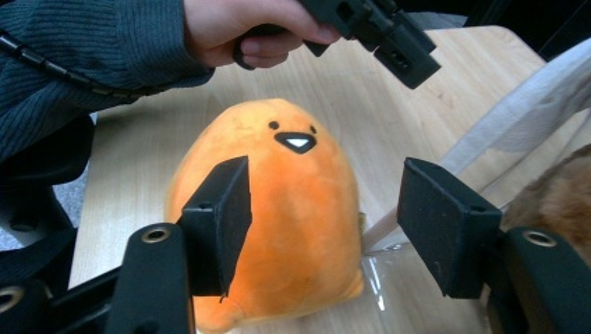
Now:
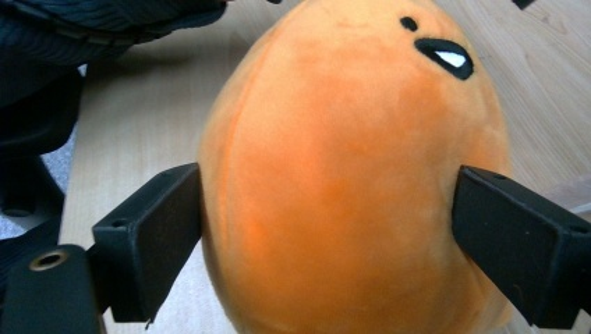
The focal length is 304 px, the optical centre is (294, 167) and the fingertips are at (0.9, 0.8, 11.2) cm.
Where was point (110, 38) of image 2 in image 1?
[128, 93]
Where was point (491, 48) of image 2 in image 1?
[398, 116]
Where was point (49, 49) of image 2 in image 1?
[84, 100]
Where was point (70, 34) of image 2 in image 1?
[101, 91]
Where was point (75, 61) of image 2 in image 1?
[100, 107]
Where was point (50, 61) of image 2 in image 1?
[83, 107]
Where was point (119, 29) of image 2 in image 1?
[135, 88]
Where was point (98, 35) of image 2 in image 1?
[120, 92]
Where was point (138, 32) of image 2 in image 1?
[148, 89]
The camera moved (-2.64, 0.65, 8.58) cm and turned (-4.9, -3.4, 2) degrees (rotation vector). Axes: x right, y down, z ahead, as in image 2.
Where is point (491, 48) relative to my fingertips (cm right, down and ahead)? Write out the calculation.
Same point in image 1: (398, 116)
Lens distortion: small
Without the rotation = (398, 116) rotated by (4.9, 3.4, -2) degrees = (418, 83)
Disparity in x = 418 − 491 = -73 px
Pixels from centre = 418 − 294 = 124 px
Depth = (focal length × move right − pixels from centre × move ahead) / disparity = (304 × (-2.64) − 124 × 8.58) / (-73) = (-802.56 − 1063.92) / (-73) = -1866.48 / (-73) = 25.6 cm
Right of the camera ≈ 16.8 cm
Down from the camera ≈ -10.2 cm
From the fingertips = (right, down, depth) − fingertips = (16.8, -10.2, 25.6) − (0.9, 0.8, 11.2) = (15.9, -11.0, 14.4) cm
Would closing now pinch that exact spot? no
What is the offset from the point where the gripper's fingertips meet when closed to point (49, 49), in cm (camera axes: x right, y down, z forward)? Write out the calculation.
Same point in image 1: (84, 100)
Lens distortion: small
Without the rotation = (84, 100) rotated by (4.9, 3.4, -2) degrees = (103, 82)
Disparity in x = 103 − 49 = 54 px
Pixels from centre = 103 − 294 = -191 px
Depth = (focal length × move right − pixels from centre × move ahead) / disparity = (304 × (-2.64) − (-191) × 8.58) / 54 = (-802.56 − (-1638.78)) / 54 = 836.22 / 54 = 15.5 cm
Right of the camera = (x − centre x) × depth / focal length = (49 − 294) × 15.5 / 304 = -12.5 cm
Down from the camera = (y − centre y) × depth / focal length = (49 − 167) × 15.5 / 304 = -6.0 cm
From the fingertips = (right, down, depth) − fingertips = (-12.5, -6.0, 15.5) − (0.9, 0.8, 11.2) = (-13.4, -6.8, 4.3) cm
Would closing now pinch that exact spot? no
